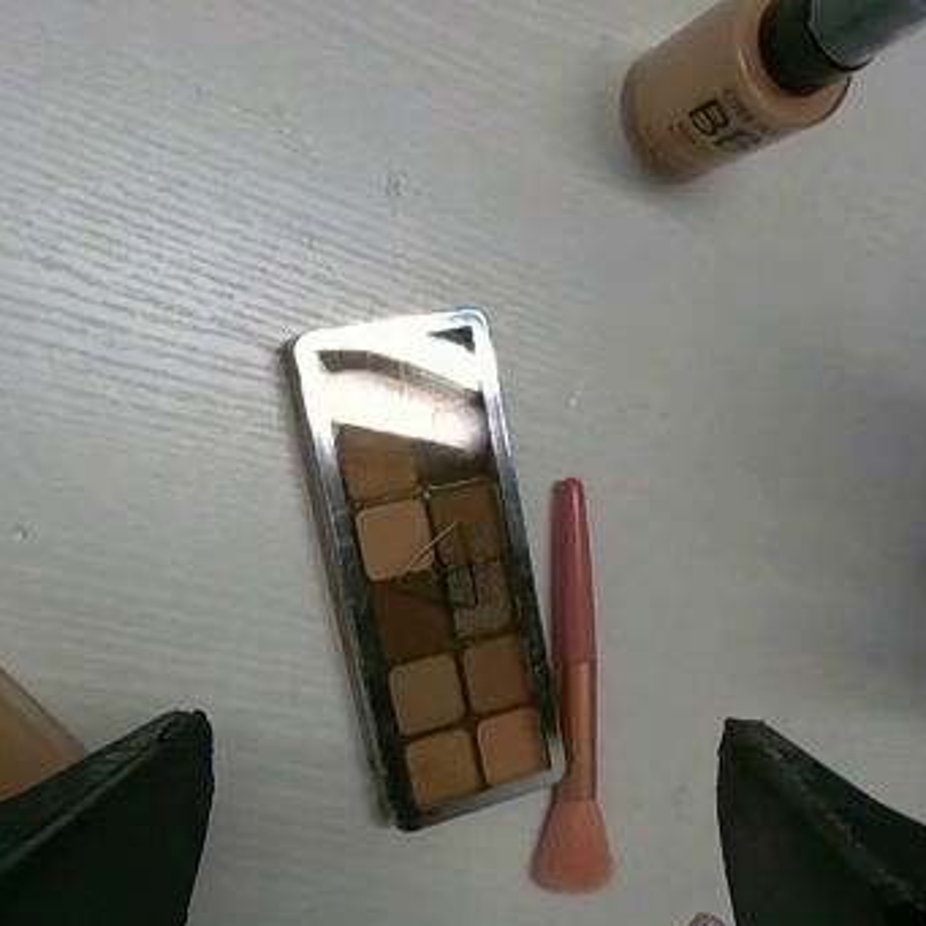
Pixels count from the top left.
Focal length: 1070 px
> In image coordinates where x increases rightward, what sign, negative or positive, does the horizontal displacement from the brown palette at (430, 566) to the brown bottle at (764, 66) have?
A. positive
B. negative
A.
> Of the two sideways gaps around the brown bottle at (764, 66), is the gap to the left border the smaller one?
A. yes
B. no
B.
